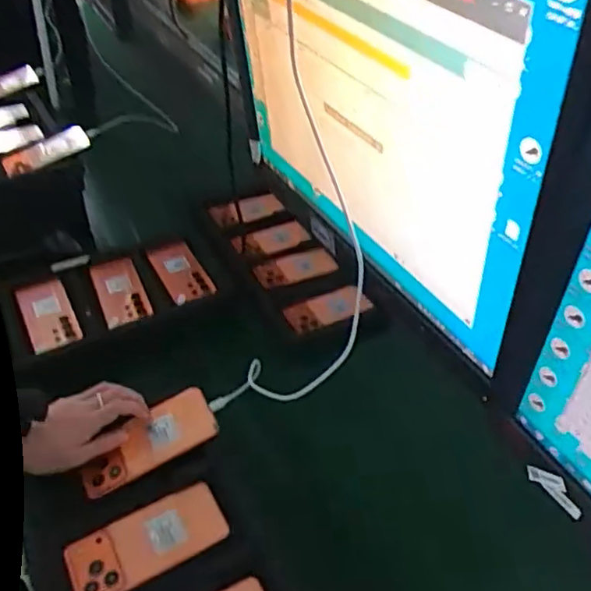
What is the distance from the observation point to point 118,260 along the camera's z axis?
1.10 m

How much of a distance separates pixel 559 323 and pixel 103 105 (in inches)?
58.40

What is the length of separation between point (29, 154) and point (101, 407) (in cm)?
65.6

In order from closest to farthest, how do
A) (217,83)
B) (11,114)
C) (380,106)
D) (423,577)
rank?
(380,106) < (423,577) < (11,114) < (217,83)

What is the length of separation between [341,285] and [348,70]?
0.73 m

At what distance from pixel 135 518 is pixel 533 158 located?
552mm

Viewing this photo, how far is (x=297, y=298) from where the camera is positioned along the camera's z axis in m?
1.11

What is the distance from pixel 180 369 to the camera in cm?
92.6

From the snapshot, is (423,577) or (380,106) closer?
(380,106)

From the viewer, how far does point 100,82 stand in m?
1.51

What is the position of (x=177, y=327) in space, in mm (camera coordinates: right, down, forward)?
(-192, 51, 979)

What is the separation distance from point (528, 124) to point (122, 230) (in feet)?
3.61

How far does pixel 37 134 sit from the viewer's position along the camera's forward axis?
1184 mm

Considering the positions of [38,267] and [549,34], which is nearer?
[549,34]

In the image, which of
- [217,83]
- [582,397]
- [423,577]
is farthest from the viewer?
[217,83]

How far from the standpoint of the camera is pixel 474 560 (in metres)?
0.59

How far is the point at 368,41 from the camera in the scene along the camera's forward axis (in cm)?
37.5

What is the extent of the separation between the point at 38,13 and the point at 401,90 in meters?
1.38

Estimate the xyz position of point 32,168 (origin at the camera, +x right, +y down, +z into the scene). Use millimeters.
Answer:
(-493, -238, 1134)

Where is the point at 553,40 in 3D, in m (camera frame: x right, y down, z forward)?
(0.111, -0.109, 0.256)

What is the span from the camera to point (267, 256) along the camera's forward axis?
1192mm

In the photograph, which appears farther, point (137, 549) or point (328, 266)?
point (328, 266)

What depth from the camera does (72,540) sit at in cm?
62.5
